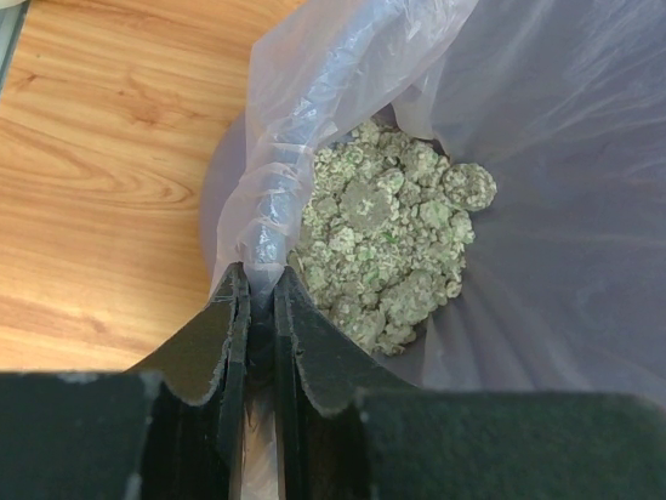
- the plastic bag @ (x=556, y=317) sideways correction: right by 0.177 meters
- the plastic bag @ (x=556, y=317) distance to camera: 0.319 meters
